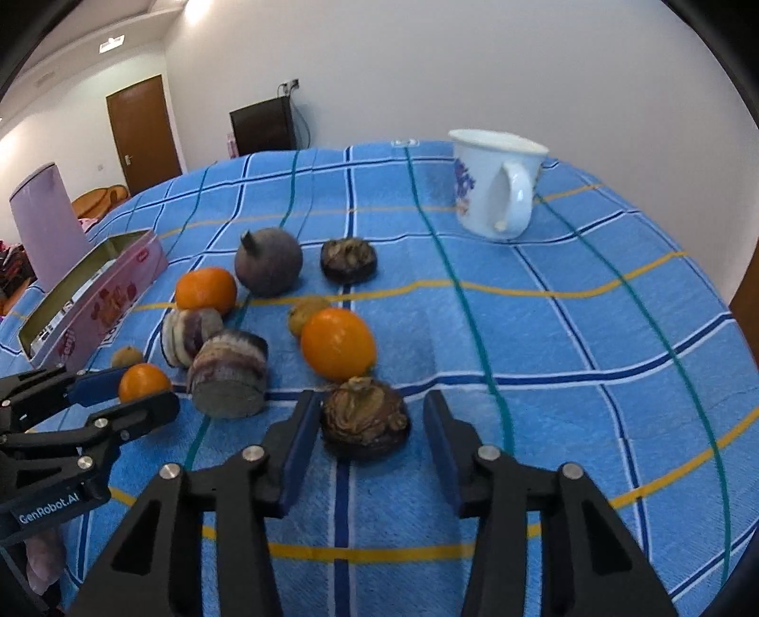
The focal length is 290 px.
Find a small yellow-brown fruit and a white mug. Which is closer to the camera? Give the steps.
Small yellow-brown fruit: pixel (307, 307), depth ≈ 16.4 cm
White mug: pixel (496, 165), depth ≈ 20.1 cm
Compare the depths: 16.4 < 20.1
Closer: small yellow-brown fruit
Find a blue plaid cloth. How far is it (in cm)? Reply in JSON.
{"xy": [612, 360], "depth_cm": 14.1}
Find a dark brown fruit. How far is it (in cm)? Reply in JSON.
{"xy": [365, 416], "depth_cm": 11.1}
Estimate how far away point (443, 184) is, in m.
0.318
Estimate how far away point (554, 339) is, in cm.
16.0
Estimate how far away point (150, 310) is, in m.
0.207
